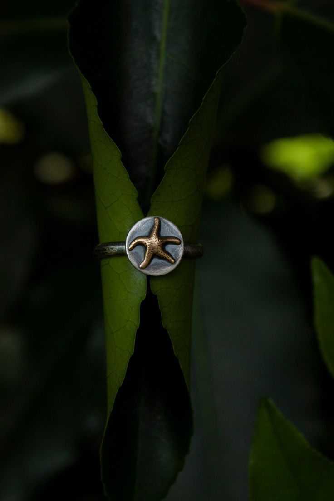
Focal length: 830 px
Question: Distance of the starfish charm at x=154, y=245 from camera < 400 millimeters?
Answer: yes

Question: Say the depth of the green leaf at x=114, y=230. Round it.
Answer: ~6 inches

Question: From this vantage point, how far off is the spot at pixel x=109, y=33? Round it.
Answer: ~7 inches

